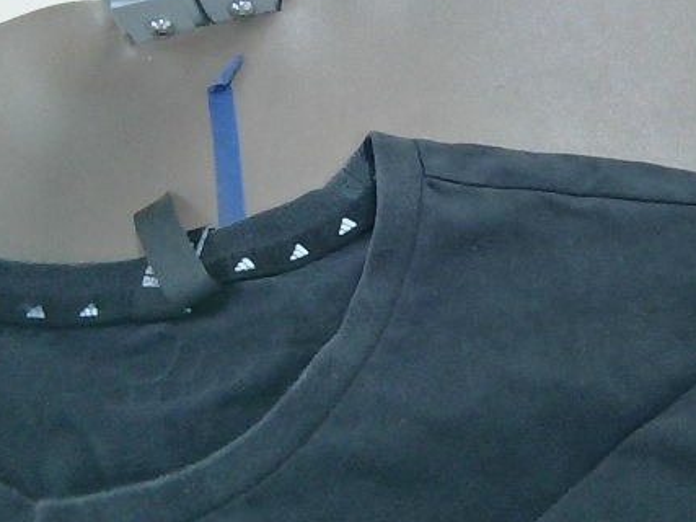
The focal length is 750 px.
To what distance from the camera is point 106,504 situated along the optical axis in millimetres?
237

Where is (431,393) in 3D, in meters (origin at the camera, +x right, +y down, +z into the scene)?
(0.026, 0.042, 0.234)

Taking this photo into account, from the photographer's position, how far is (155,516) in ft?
0.768

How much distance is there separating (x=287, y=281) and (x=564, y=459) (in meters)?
0.107

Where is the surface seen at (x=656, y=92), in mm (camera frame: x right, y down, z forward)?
(112, -61, 267)

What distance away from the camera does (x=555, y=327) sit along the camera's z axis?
23.7 cm

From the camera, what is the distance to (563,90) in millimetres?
274

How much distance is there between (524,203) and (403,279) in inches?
1.94

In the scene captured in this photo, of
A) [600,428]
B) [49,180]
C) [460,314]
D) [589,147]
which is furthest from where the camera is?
[49,180]

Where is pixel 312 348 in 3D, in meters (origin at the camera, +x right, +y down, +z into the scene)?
(-0.012, 0.029, 0.249)

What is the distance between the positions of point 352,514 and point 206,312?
3.32 inches

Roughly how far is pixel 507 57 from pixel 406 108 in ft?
0.143

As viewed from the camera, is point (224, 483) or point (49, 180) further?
point (49, 180)

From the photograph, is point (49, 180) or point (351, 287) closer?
point (351, 287)

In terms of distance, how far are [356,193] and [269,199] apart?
3.4cm

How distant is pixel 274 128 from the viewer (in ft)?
0.953

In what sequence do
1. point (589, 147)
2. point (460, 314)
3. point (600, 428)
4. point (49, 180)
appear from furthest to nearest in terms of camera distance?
1. point (49, 180)
2. point (589, 147)
3. point (460, 314)
4. point (600, 428)

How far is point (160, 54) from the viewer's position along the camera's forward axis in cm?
31.2

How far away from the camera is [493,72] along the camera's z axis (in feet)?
0.927

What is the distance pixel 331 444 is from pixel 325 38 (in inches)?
6.30

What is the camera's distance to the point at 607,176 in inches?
9.99

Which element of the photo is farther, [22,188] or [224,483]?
[22,188]

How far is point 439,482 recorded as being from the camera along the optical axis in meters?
0.224
